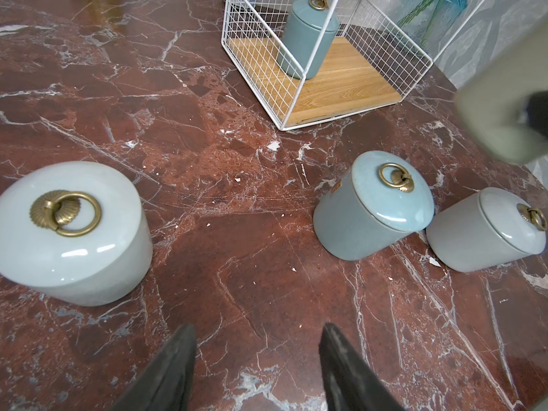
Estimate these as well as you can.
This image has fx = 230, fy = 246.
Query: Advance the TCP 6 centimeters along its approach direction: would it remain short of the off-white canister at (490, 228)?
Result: Yes
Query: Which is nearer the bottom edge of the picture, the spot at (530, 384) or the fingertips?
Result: The spot at (530, 384)
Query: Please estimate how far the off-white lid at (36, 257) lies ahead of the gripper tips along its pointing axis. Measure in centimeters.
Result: 2.8 centimeters
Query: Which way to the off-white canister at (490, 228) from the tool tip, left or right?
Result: Right
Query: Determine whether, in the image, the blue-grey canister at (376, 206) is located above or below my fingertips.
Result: Above
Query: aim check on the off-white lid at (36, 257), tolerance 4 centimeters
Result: No
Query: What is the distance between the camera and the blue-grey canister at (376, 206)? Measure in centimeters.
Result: 19.0 centimeters
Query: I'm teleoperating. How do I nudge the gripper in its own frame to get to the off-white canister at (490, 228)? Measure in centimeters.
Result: 24.2 centimeters to the right, 4.1 centimeters down and 13.9 centimeters forward
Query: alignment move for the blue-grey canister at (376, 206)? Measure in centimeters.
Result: 9.9 centimeters to the right and 0.1 centimeters up
